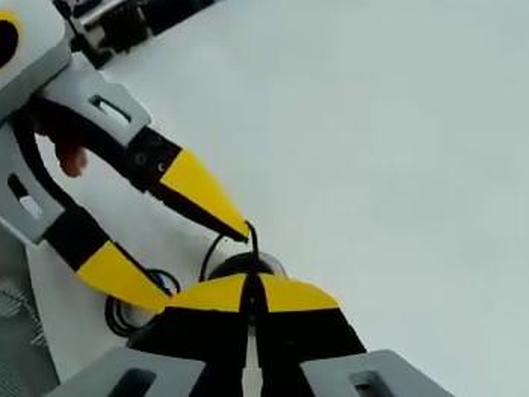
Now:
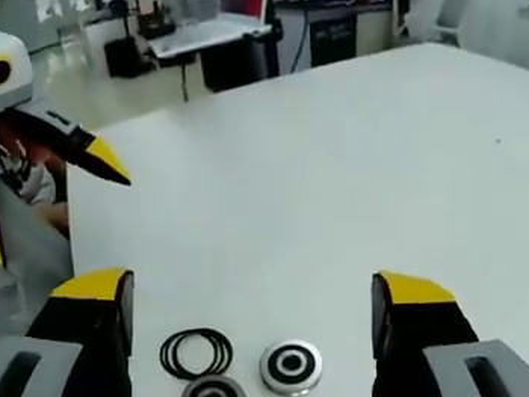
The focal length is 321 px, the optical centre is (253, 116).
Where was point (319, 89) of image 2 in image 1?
[254, 2]
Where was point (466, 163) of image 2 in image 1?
[426, 20]
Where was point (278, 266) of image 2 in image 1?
[227, 174]
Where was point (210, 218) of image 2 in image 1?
hidden
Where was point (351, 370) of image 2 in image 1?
[343, 281]
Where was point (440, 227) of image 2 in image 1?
[413, 83]
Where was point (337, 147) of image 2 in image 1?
[278, 41]
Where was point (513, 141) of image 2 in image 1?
out of view
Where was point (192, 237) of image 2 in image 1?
hidden
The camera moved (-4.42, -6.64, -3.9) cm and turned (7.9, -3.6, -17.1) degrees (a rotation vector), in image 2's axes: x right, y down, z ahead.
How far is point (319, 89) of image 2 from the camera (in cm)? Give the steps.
In image 1: (254, 2)
Lens distortion: too large to triangulate
Estimated depth ≈ 65.1 cm
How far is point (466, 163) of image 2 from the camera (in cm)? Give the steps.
In image 1: (426, 20)
Lens distortion: too large to triangulate
Estimated depth ≈ 36.6 cm
